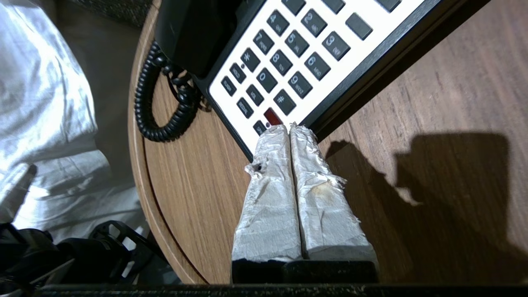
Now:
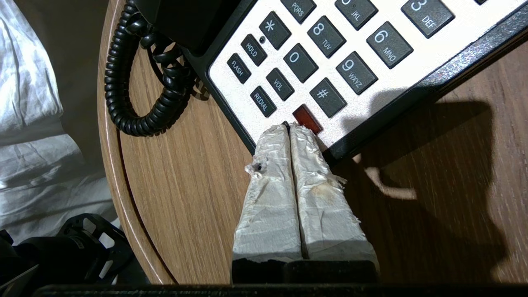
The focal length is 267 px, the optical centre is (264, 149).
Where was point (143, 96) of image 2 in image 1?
[163, 111]
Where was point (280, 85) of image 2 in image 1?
[254, 95]
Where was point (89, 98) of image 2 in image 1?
[118, 119]
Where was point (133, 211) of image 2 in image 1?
[154, 203]
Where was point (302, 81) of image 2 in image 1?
[268, 92]
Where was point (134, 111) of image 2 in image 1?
[156, 123]
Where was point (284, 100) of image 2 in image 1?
[257, 105]
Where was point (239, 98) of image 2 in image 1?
[230, 107]
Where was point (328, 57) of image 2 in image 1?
[283, 75]
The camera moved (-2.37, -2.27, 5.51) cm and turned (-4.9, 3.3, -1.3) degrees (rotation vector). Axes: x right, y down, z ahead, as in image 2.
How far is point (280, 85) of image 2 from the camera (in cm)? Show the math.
Match in image 1: (254, 95)
Lens distortion: small
With the camera's turn undone = (254, 95) rotated by (4.9, -3.3, 1.3) degrees = (240, 70)
Shift in x = 240 - 280 = -40 px
Pixels from centre = 240 - 264 = -24 px
Depth = (focal length * move right - pixels from centre * move ahead) / shift = (267 * (-2.37) - (-24) * 5.51) / (-40) = (-632.79 - (-132.24)) / (-40) = -500.55 / (-40) = 12.5 cm
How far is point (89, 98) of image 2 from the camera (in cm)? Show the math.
Match in image 1: (118, 119)
Lens distortion: small
With the camera's turn undone = (118, 119) rotated by (4.9, -3.3, 1.3) degrees = (96, 90)
Shift in y = 90 - 98 = -8 px, too small to triangulate
Depth ~ 43.0 cm
